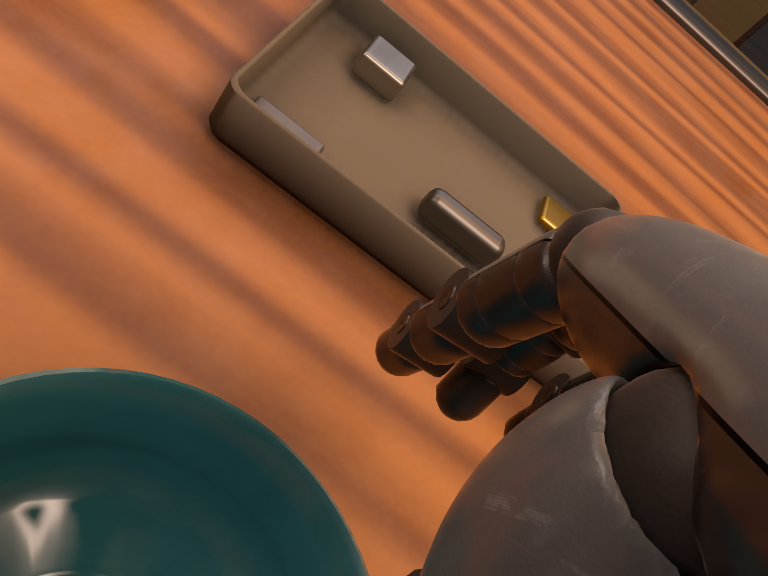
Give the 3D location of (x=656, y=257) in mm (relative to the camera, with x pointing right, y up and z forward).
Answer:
(38, 4, 103)

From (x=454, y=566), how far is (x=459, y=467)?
0.720 ft

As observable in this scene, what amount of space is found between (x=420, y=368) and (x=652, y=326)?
112mm

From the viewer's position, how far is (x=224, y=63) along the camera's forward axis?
365mm

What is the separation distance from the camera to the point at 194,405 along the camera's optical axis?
0.199 metres

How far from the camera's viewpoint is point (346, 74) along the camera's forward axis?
1.367 ft

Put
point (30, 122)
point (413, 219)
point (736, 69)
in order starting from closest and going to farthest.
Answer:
point (30, 122)
point (413, 219)
point (736, 69)

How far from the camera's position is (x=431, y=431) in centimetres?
31.0

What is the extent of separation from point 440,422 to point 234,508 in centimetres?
12.2

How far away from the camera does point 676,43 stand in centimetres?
85.3

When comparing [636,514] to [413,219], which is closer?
[636,514]

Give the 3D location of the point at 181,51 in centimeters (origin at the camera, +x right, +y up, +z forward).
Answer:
(-9.7, 11.3, 35.2)

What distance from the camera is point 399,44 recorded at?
44.2cm

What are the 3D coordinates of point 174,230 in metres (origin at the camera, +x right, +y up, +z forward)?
(-0.083, 0.023, 0.291)

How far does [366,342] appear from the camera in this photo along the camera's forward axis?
317mm

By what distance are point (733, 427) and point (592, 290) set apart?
0.041 meters

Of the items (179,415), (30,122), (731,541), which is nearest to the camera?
(731,541)

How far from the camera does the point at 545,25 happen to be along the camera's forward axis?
2.116 ft

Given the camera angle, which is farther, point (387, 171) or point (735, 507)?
point (387, 171)

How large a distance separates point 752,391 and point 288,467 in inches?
5.98

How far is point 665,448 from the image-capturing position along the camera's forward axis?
3.13 inches

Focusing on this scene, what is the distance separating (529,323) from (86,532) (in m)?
0.136

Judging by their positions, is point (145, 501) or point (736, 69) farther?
point (736, 69)
